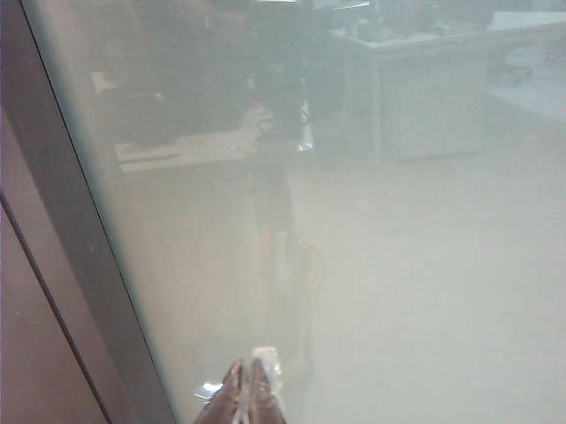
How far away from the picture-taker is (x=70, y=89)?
11.90 inches

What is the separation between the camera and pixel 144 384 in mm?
390

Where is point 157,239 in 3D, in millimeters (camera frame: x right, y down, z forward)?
(-113, 25, 351)

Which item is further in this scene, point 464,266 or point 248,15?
point 464,266

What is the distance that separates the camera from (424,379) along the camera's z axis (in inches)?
15.49

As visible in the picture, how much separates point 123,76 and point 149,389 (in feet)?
0.959

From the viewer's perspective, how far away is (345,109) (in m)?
0.304

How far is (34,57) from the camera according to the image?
11.24 inches

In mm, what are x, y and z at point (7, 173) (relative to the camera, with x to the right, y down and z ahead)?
(-191, -25, 275)

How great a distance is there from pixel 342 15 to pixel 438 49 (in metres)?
0.072

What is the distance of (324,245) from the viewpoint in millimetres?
353

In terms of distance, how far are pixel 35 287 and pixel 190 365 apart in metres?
0.164

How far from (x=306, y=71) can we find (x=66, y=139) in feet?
0.628

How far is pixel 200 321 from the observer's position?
382mm

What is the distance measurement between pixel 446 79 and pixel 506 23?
0.052 m

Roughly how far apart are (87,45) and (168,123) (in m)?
0.075

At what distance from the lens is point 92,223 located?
33.7 cm

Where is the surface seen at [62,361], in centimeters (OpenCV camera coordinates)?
(-19.0, 12.7, 34.0)

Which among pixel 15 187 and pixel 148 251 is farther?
pixel 148 251

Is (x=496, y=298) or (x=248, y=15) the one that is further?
(x=496, y=298)

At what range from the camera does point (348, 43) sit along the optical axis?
0.285 metres
